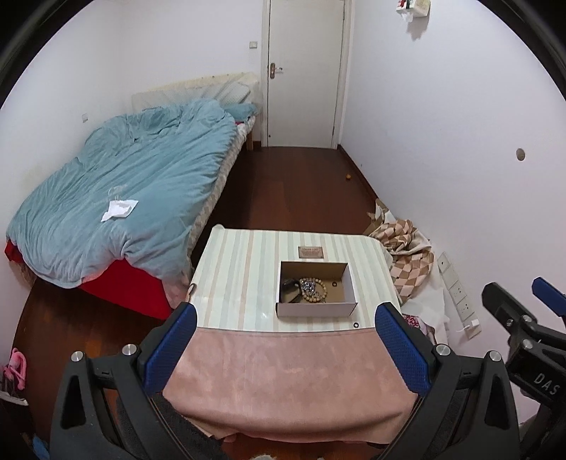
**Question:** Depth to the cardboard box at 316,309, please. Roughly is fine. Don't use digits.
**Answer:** Forty-seven centimetres

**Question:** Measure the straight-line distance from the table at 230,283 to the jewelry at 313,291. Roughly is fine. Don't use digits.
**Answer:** Twenty-two centimetres

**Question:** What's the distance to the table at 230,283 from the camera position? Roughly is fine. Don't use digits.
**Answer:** Fifty-six centimetres

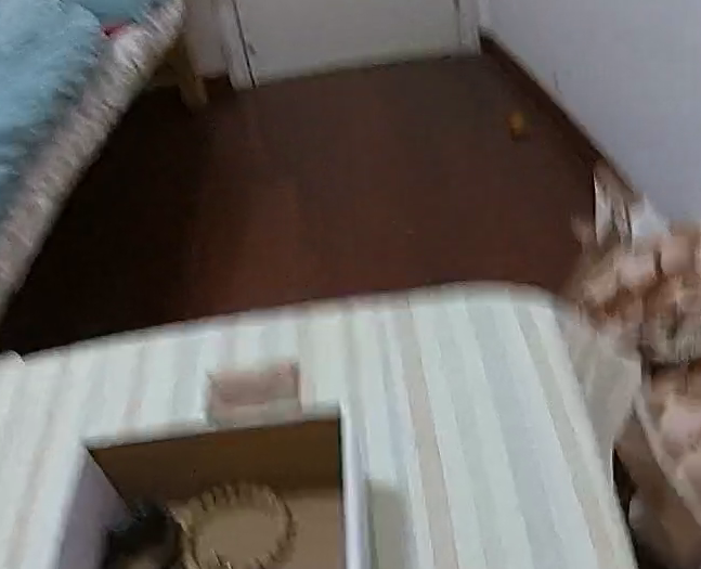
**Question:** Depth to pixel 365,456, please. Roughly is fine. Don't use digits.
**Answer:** Forty-four centimetres

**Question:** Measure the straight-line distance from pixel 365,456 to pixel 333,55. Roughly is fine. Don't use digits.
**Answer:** Two hundred twenty-seven centimetres

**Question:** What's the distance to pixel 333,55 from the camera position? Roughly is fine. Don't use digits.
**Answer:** Two hundred forty-seven centimetres

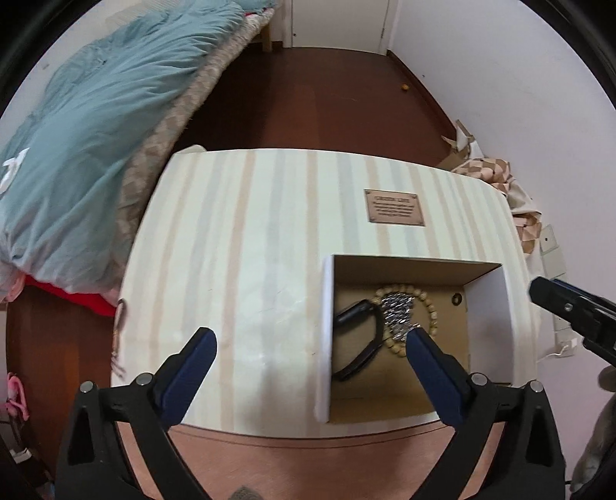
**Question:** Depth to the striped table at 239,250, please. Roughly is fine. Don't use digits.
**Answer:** Twenty-five centimetres

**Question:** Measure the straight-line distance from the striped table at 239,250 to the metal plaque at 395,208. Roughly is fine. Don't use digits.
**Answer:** Nineteen centimetres

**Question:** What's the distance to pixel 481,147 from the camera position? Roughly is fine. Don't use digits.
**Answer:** Seventy-eight centimetres

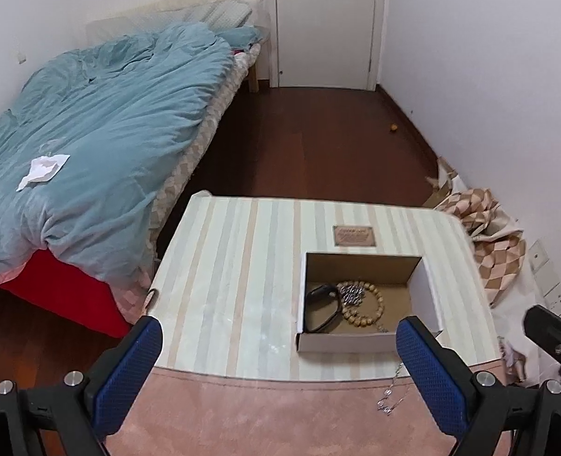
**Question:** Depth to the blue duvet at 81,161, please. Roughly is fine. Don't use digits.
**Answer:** Forty-two centimetres

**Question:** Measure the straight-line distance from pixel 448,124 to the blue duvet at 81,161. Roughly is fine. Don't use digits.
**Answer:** One hundred fifty-three centimetres

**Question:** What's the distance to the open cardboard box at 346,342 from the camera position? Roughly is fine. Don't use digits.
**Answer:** Thirty-two centimetres

